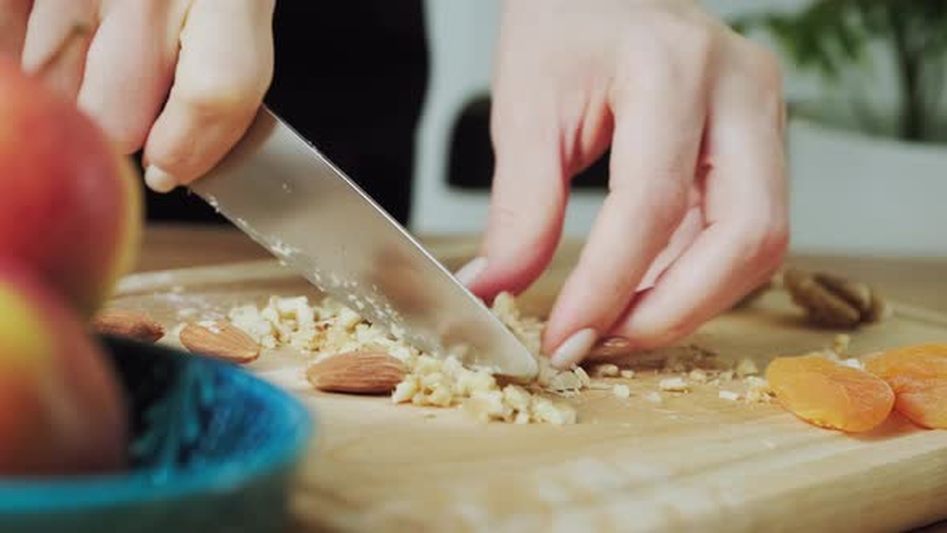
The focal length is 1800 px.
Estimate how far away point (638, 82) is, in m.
0.53
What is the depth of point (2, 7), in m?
0.48
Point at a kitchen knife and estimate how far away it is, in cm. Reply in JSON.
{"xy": [352, 248], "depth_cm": 49.1}
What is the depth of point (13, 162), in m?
0.33
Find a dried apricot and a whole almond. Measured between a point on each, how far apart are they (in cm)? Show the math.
Dried apricot: pixel (830, 392), depth ≈ 46.9 cm
Whole almond: pixel (357, 373), depth ≈ 46.2 cm
Difference in the image plane ≈ 12.3 cm
Depth difference = 46.9 - 46.2 = 0.7 cm
Distance = √(difference in the image plane² + depth difference²) = √(12.3² + 0.7²) = 12.3 cm
